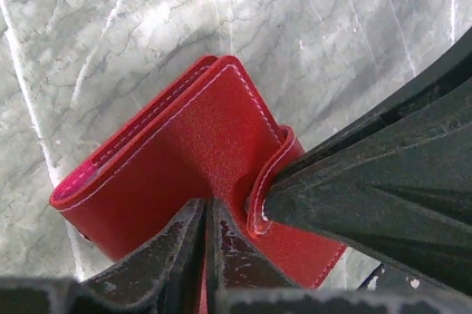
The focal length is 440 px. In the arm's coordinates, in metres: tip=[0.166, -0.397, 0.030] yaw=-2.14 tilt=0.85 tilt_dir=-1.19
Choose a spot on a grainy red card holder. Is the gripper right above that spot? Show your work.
Grainy red card holder: pixel (206, 139)
Spot straight below the gripper: (192, 194)
Gap right in the picture ≈ -0.003 m
Gap up in the picture ≈ 0.024 m
Picture right, in the arm's axes = (cos(yaw), sin(yaw)) = (cos(-2.14), sin(-2.14)) = (-0.539, -0.842)
Picture up, in the arm's axes = (-sin(yaw), cos(yaw)) = (0.842, -0.539)
Move = gap right * picture right + gap up * picture up = -0.003 * (-0.539, -0.842) + 0.024 * (0.842, -0.539) = (0.022, -0.010) m
New position = tip + move = (0.166, -0.397) + (0.022, -0.010) = (0.188, -0.407) m
Distance to move = sqrt(0.022^2 + (-0.010)^2) = 0.024 m
Lined up (within 0.02 m)? 0.024 >= 0.02, so no
